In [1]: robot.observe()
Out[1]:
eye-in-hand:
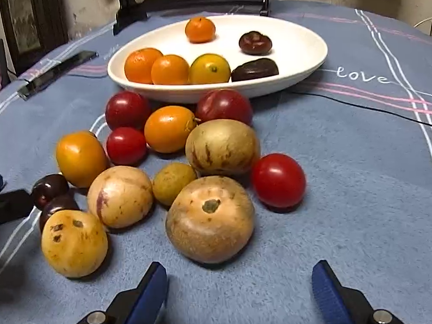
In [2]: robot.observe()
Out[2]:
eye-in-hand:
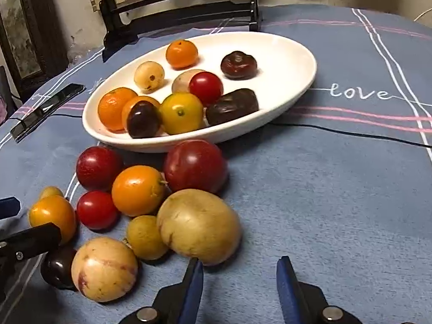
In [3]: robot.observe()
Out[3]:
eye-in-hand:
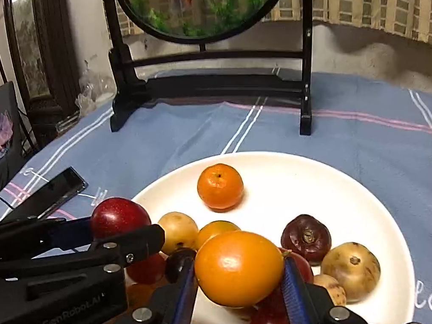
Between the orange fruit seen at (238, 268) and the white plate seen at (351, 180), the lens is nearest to the orange fruit.
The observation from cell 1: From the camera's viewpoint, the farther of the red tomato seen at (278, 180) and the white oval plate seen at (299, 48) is the white oval plate.
